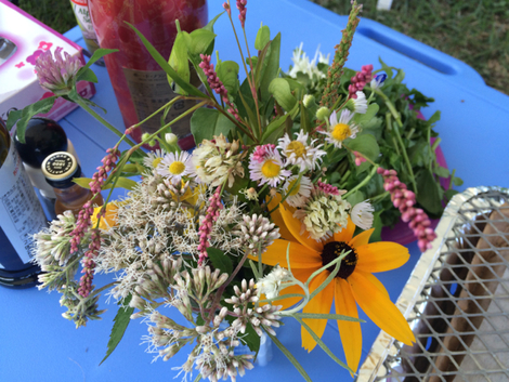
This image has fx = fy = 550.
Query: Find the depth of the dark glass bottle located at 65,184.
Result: 36.7 cm.
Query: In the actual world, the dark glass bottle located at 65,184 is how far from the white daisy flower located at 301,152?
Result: 18.8 cm.
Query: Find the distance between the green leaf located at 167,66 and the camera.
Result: 25.3 cm.
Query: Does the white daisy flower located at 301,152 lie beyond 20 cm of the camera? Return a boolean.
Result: True
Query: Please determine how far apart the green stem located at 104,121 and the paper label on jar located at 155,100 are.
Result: 14.9 cm.
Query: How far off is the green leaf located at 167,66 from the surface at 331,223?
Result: 10.9 cm.
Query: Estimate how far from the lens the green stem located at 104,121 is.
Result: 28.2 cm.
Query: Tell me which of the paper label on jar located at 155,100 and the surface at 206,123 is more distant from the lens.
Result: The paper label on jar located at 155,100.
